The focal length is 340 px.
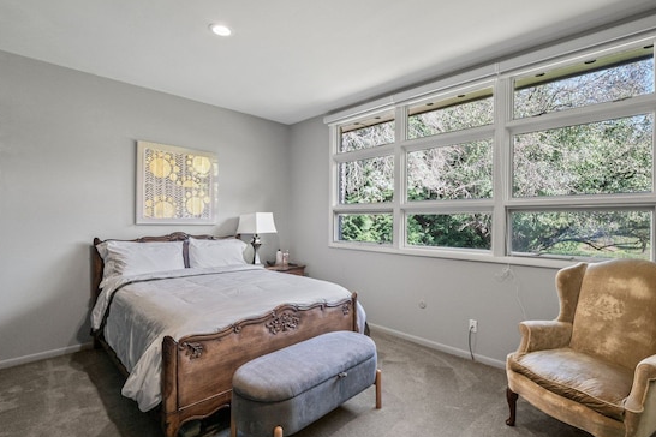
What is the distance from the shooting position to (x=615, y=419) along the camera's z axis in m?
1.48

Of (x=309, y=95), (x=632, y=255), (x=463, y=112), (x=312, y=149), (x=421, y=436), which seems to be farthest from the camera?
(x=312, y=149)

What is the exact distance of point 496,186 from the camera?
9.45ft

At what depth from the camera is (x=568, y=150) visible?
2573 mm

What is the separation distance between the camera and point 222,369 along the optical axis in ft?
6.56

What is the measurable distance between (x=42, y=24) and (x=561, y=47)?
147 inches

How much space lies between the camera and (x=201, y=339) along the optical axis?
1905 mm

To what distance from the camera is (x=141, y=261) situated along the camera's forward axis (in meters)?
3.28

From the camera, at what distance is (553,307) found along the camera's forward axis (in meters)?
2.48

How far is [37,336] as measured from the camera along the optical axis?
3.14m

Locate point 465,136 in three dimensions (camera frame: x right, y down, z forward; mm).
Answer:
(1276, -757, 3119)

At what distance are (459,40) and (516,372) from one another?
2378 millimetres

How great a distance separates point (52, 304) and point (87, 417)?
57.5 inches

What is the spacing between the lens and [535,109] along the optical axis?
108 inches

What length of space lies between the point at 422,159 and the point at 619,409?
2576 mm

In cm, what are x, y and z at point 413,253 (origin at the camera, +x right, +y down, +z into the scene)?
(88, 36, 343)

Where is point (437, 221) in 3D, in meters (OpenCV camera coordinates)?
(1.12, 0.03, 3.42)

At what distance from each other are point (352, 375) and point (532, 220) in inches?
76.3

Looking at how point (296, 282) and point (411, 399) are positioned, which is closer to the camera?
point (411, 399)

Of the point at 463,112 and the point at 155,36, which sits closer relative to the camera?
the point at 155,36

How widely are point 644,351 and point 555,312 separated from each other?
69cm

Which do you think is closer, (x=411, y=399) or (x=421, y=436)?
(x=421, y=436)

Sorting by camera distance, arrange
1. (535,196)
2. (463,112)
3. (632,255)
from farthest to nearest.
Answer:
1. (463,112)
2. (535,196)
3. (632,255)
